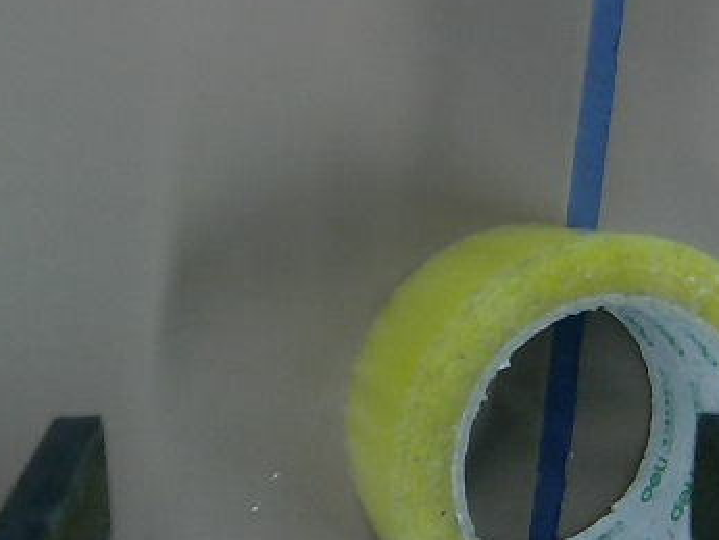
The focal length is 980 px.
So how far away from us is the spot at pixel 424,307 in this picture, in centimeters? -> 24.7 cm
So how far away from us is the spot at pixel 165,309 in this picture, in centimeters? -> 25.8 cm
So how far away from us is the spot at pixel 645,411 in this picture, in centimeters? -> 29.4 cm
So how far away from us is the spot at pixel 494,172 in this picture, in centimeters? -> 27.6 cm
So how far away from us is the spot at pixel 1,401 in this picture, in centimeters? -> 25.1 cm
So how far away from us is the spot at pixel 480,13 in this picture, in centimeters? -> 27.0 cm
